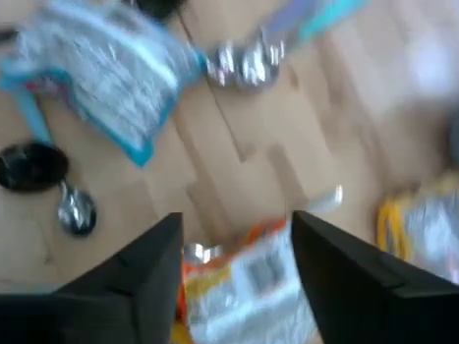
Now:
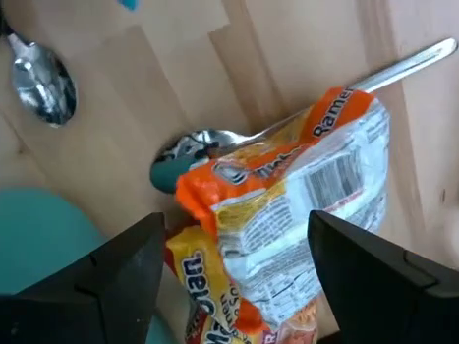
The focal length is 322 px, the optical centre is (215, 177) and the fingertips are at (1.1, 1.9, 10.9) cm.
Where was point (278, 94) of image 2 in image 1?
[229, 221]
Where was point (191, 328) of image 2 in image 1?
out of view
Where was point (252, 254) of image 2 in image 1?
[210, 321]
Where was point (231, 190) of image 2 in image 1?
[194, 270]
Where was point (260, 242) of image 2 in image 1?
[216, 314]
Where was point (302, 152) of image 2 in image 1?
[243, 251]
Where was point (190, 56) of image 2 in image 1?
[172, 198]
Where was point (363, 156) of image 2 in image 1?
[284, 254]
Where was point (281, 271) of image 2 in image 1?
[234, 343]
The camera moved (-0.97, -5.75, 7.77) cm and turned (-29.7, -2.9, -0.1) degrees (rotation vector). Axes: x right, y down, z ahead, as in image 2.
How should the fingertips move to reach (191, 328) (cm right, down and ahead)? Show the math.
Same point in image 1: out of view, so can't triangulate
Depth by eye ≈ 22.0 cm
Right of the camera = (x - centre x) × depth / focal length = (191 - 215) × 22.0 / 322 = -1.6 cm
Down from the camera = (y - centre y) × depth / focal length = (328 - 177) × 22.0 / 322 = 10.3 cm
From the fingertips = (right, down, depth) - fingertips = (-1.6, 10.3, 22.0) - (1.1, 1.9, 10.9) = (-2.7, 8.4, 11.1) cm
Would the fingertips close on that exact spot? no
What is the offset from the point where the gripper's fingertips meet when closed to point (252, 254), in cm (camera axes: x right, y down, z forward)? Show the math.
Same point in image 1: (210, 321)
Lens distortion: small
With the camera's turn undone = (210, 321) rotated by (29.7, 2.9, 0.1) degrees = (226, 145)
Disparity in y = 145 - 254 = -109 px
Pixels from centre = 145 - 177 = -32 px
Depth = (focal length × move down - pixels from centre × move ahead) / disparity = (322 × (-5.75) - (-32) × 7.77) / (-109) = (-1851.5 - (-248.64)) / (-109) = -1602.86 / (-109) = 14.7 cm
Right of the camera = (x - centre x) × depth / focal length = (252 - 215) × 14.7 / 322 = 1.7 cm
Down from the camera = (y - centre y) × depth / focal length = (254 - 177) × 14.7 / 322 = 3.5 cm
From the fingertips = (right, down, depth) - fingertips = (1.7, 3.5, 14.7) - (1.1, 1.9, 10.9) = (0.6, 1.6, 3.8) cm
Would the fingertips close on that exact spot? no
